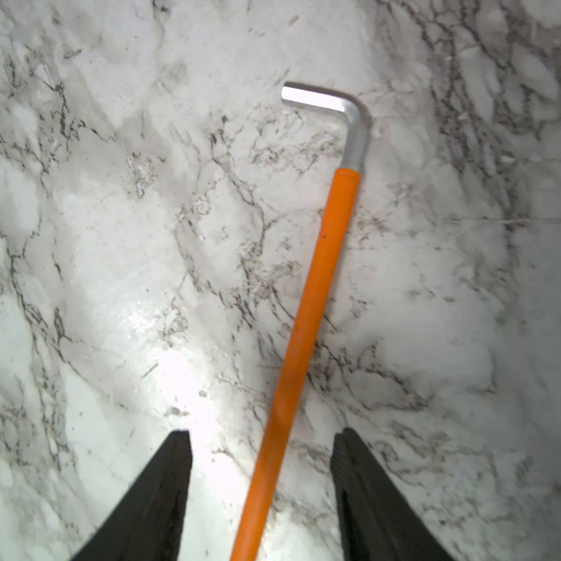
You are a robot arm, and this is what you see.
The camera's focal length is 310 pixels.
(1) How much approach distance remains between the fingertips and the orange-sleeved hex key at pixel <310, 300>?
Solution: 0.049 metres in the pointing direction.
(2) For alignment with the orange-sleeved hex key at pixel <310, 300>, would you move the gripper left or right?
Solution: Right, I think.
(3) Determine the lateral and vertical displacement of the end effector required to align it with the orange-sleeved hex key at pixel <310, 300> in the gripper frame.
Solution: Shift 0.018 metres right and 0.021 metres up.
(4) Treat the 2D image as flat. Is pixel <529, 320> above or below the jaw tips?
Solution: Pixel <529, 320> appears above the jaw tips in the 2D image.
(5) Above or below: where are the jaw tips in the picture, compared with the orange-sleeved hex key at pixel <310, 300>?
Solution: In the picture, the jaw tips are below the orange-sleeved hex key at pixel <310, 300>.
